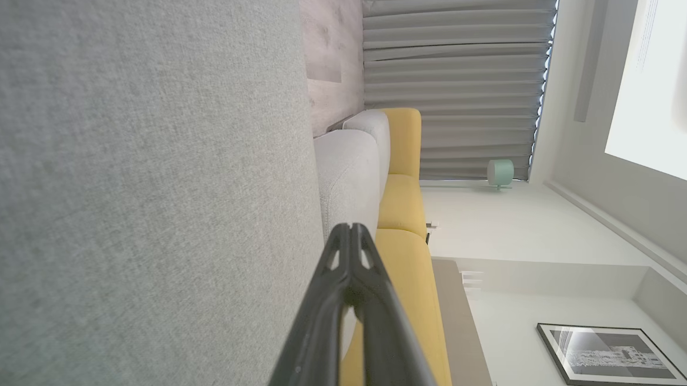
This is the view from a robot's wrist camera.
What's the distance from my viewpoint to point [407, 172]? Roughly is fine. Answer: 2.8 m.
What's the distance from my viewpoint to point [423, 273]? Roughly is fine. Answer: 1.3 m.
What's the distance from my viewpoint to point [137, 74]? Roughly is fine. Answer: 0.1 m.
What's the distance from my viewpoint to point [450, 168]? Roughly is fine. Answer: 3.5 m.
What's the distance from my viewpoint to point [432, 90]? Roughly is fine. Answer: 3.3 m.
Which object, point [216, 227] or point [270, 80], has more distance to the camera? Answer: Point [270, 80].
